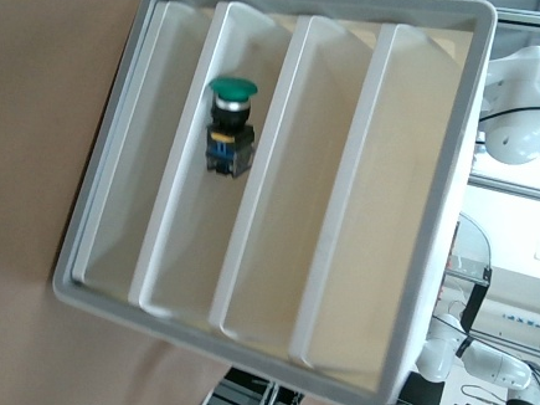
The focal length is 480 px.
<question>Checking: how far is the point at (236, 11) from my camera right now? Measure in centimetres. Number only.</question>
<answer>40</answer>
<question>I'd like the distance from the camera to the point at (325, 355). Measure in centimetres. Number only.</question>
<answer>32</answer>
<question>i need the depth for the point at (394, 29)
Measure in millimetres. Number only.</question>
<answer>352</answer>
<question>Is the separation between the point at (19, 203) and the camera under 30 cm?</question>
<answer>no</answer>
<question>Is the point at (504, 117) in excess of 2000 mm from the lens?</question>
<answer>no</answer>
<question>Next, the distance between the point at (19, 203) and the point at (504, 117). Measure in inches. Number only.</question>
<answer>34</answer>
